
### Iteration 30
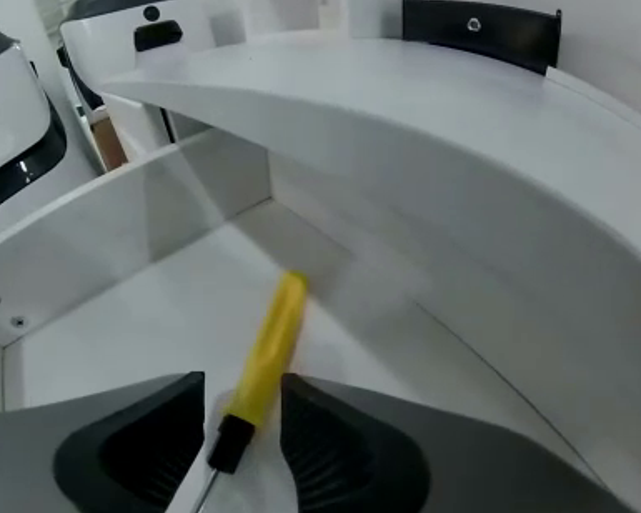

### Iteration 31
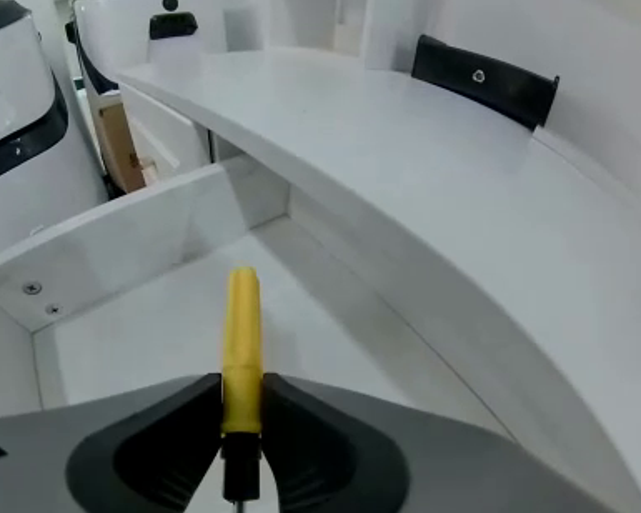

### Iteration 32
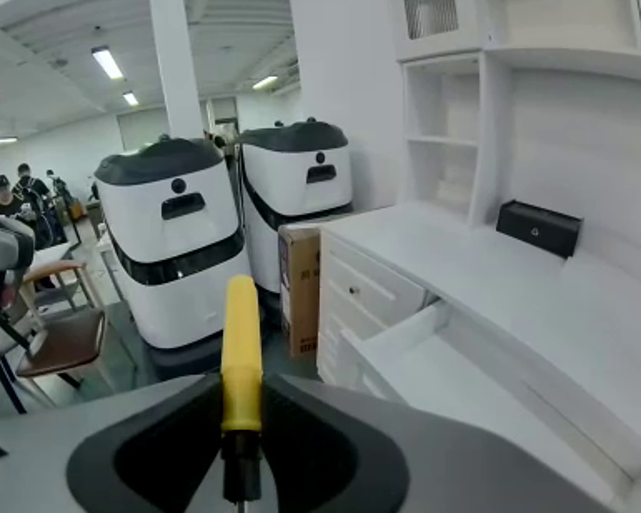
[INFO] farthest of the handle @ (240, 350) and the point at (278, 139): The point at (278, 139).
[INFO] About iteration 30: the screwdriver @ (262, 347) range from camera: 12 cm.
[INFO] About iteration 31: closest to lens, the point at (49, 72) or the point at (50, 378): The point at (50, 378).
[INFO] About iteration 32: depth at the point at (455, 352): 50 cm.
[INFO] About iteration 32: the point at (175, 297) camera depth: 83 cm.
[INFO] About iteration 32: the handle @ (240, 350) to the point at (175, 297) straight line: 88 cm.
